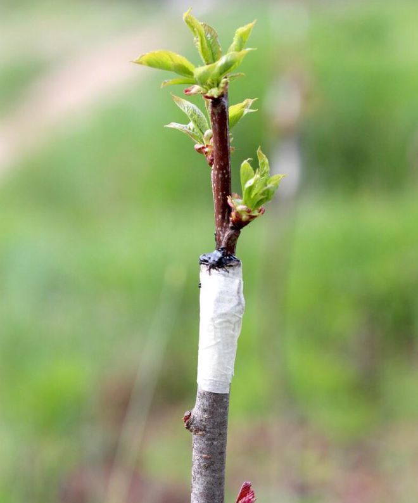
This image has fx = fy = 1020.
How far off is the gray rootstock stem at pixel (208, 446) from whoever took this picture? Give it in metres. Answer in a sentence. Seen from the camera, the gray rootstock stem at pixel (208, 446) lies at a depth of 0.404 m.
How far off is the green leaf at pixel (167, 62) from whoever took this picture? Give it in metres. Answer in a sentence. Seen from the camera, the green leaf at pixel (167, 62) lies at a depth of 0.394 m.
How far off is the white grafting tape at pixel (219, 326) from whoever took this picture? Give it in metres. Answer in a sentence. Seen from the camera, the white grafting tape at pixel (219, 326) lies at a depth of 0.399 m.
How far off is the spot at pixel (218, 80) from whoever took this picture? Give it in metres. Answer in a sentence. Seen from the camera, the spot at pixel (218, 80) lies at a depth of 0.388 m.
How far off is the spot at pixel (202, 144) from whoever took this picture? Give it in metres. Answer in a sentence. Seen from the camera, the spot at pixel (202, 144) lies at a depth of 0.421 m.
